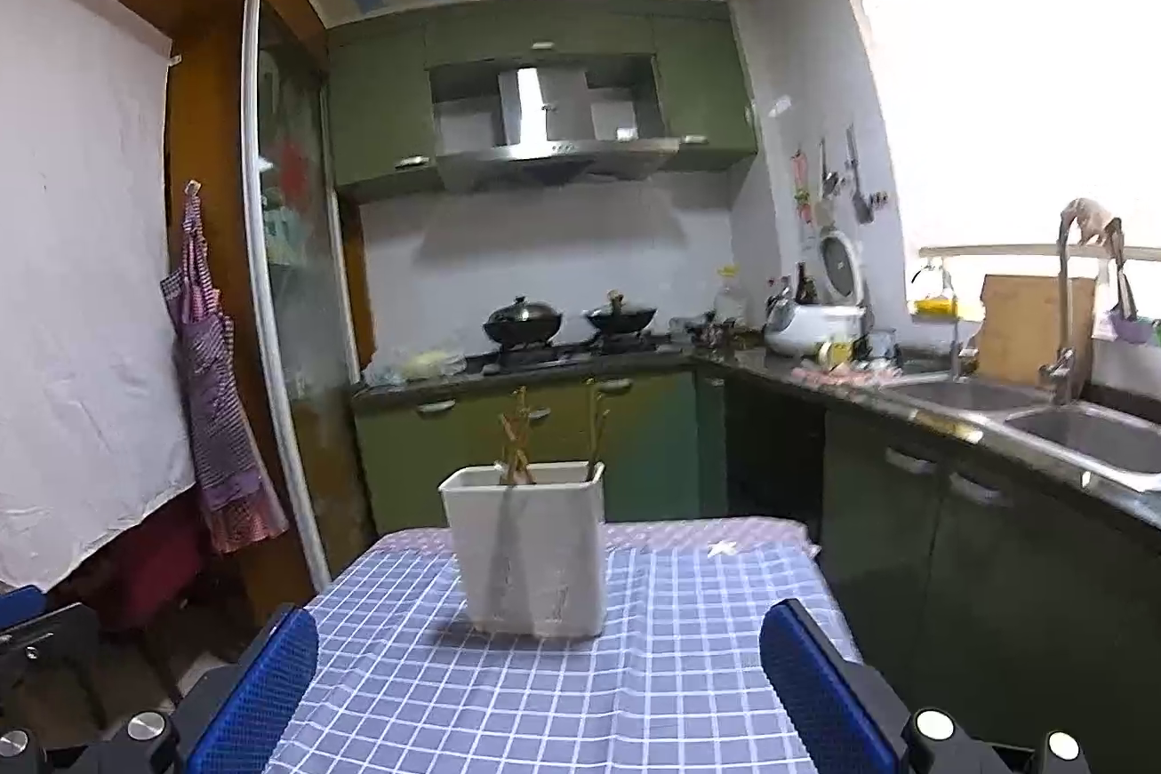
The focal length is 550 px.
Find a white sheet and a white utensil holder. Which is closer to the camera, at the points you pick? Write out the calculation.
White sheet: pixel (90, 464), depth ≈ 91.1 cm
White utensil holder: pixel (529, 545), depth ≈ 48.9 cm
Depths: 48.9 < 91.1
Closer: white utensil holder
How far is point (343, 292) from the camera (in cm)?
203.5
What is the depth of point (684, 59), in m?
1.789
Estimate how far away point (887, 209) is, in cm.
135.0
